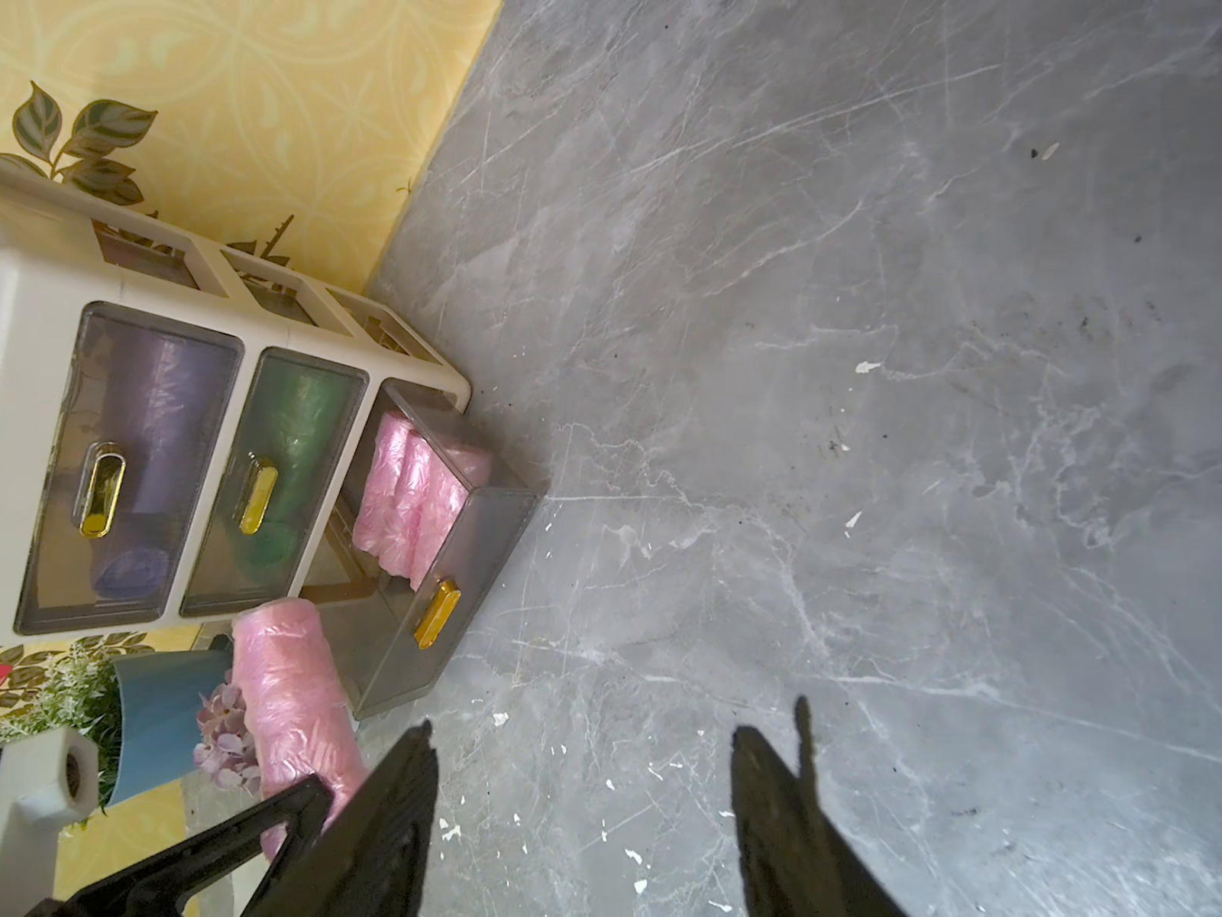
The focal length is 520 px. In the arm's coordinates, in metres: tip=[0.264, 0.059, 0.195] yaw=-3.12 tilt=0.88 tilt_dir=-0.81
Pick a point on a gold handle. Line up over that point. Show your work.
Gold handle: at (449, 594)
Going straight down, the gripper lands at: (829, 627)
Error right in the image ≈ -0.209 m
Error up in the image ≈ 0.005 m
Image right, in the arm's axes = (cos(yaw), sin(yaw)) = (cos(-3.12), sin(-3.12)) = (-1.000, -0.022)
Image up, in the arm's axes = (-sin(yaw), cos(yaw)) = (0.022, -1.000)
Move = error right × image right + error up × image up = -0.209 × (-1.000, -0.022) + 0.005 × (0.022, -1.000) = (0.209, 0.000) m
Goal = tip + move = (0.264, 0.059) + (0.209, 0.000) = (0.473, 0.059) m
Distance to move = √(0.209² + 0.000²) = 0.209 m
Lined up to begin with (within 0.02 m)? 0.209 ≥ 0.02, so no
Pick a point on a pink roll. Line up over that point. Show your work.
Pink roll: at (286, 679)
Going straight down, the gripper lands at: (829, 627)
Error right in the image ≈ -0.189 m
Error up in the image ≈ -0.022 m
Image right, in the arm's axes = (cos(yaw), sin(yaw)) = (cos(-3.12), sin(-3.12)) = (-1.000, -0.022)
Image up, in the arm's axes = (-sin(yaw), cos(yaw)) = (0.022, -1.000)
Move = error right × image right + error up × image up = -0.189 × (-1.000, -0.022) + (-0.022) × (0.022, -1.000) = (0.189, 0.026) m
Goal = tip + move = (0.264, 0.059) + (0.189, 0.026) = (0.453, 0.085) m
Distance to move = √(0.189² + 0.026²) = 0.191 m
Lined up to begin with (within 0.02 m)? 0.191 ≥ 0.02, so no
